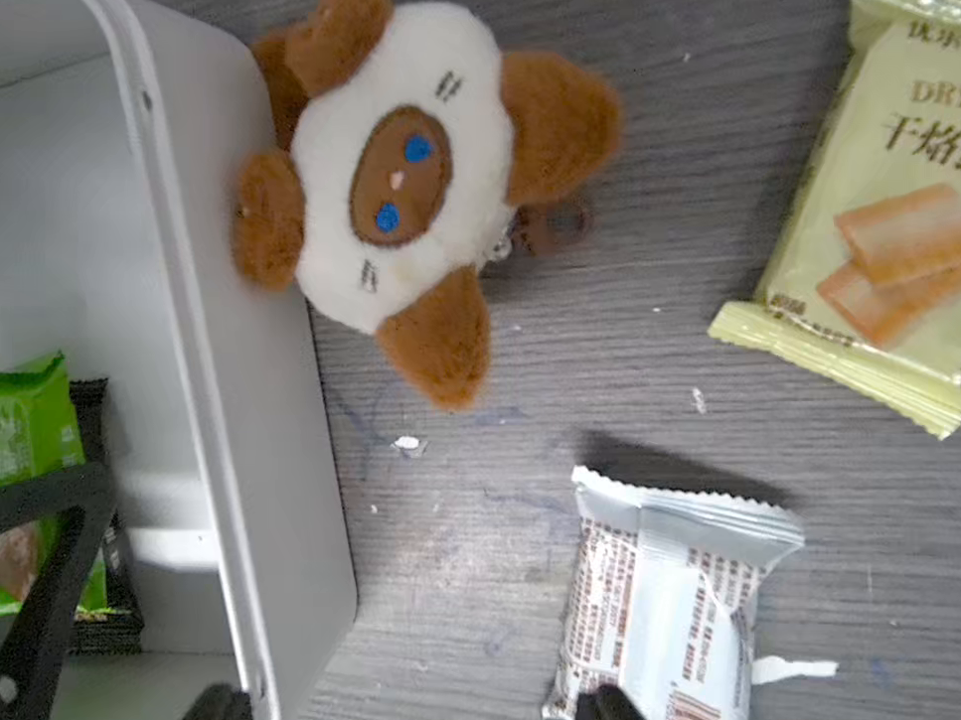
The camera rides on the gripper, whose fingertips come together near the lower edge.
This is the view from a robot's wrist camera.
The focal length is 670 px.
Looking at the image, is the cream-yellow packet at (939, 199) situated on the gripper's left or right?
With respect to the fingers, the cream-yellow packet at (939, 199) is located on the right.
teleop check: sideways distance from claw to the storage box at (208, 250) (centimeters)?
The TCP must translate sideways to align with the storage box at (208, 250), by 5.2 centimeters to the left.
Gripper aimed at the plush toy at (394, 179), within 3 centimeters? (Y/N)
N.
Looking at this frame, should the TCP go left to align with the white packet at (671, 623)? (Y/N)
N.
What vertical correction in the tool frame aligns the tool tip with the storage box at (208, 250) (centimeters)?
The up/down offset of the storage box at (208, 250) from the tool axis, in the tool frame, is 3.6 centimeters up.
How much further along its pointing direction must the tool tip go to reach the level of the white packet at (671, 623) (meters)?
To be level with the white packet at (671, 623), the gripper must still advance 0.058 meters.
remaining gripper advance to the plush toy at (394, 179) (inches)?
Along the gripper's pointing direction, the plush toy at (394, 179) lies ahead of the fingertips by 3.4 inches.
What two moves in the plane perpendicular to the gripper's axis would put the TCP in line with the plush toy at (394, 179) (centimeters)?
The in-plane displacement from the gripper axis to the plush toy at (394, 179) amounts to 1.0 centimeters to the left and 5.0 centimeters up.
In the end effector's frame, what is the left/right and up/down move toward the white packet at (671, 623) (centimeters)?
To line the gripper up with the white packet at (671, 623) in its own frame, it should move 5.9 centimeters to the right and 4.8 centimeters down.
